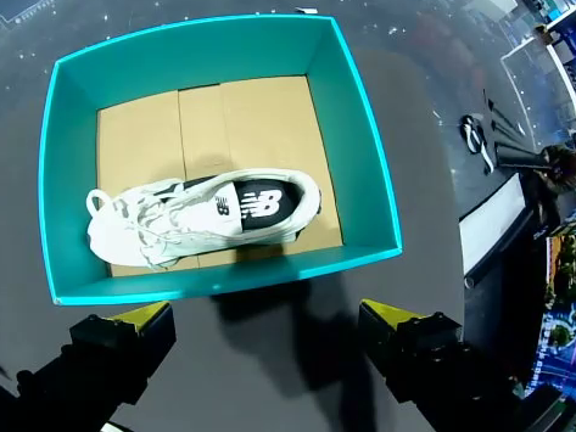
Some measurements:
Question: i need the depth for the white shoe at x=199, y=214
(in mm) A rough figure will do.
Answer: 255 mm

Question: Find the distance between pixel x=311, y=315 and the camera. (in mm) A rough figure will do.
Answer: 364 mm

Question: Depth reading at pixel x=219, y=84? (in mm) A rough figure will do.
Answer: 359 mm

Question: Estimate depth: pixel x=277, y=150. (in mm) A rough figure will do.
Answer: 372 mm

Question: Estimate how far from the lens pixel x=391, y=18 is. (in mm) A rough figure will do.
Answer: 1469 mm

Question: Give me the depth of pixel x=127, y=37. (in mm) A rough figure will do.
Answer: 207 mm

Question: Depth to pixel x=80, y=44, please. (in mm) A rough figure will do.
Answer: 314 mm

Question: Let me know the depth of pixel x=398, y=284. (in mm) A rough figure will do.
Answer: 400 mm

